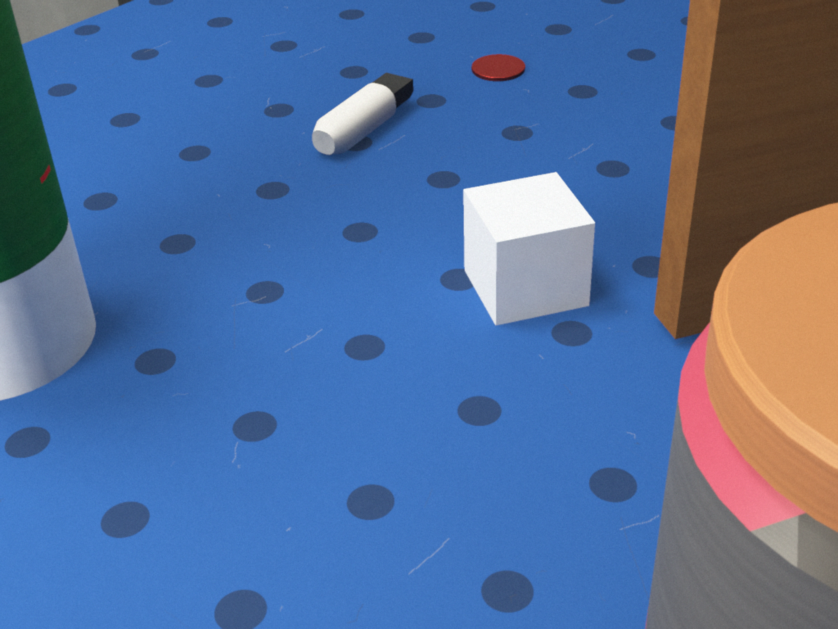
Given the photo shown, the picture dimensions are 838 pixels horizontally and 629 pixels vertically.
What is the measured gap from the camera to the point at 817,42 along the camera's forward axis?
0.297m

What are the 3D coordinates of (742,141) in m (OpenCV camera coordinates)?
(0.089, -0.047, 0.308)

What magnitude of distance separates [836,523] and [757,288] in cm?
4.2

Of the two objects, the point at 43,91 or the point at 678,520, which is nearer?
the point at 678,520

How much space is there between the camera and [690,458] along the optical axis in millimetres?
184

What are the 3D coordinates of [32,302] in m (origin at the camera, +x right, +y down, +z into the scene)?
(-0.113, -0.003, 0.328)

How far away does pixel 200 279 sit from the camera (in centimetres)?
38.5

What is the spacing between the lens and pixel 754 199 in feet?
1.057

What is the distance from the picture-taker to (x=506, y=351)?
0.348m

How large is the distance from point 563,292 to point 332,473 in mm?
99

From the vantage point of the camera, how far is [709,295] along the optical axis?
1.112 feet

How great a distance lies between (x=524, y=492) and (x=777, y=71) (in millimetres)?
130

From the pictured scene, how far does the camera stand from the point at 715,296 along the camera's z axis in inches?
7.29

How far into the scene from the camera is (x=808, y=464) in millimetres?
158

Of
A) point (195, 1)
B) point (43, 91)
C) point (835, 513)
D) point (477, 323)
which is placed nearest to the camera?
point (835, 513)

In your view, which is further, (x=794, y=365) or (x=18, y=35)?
(x=18, y=35)
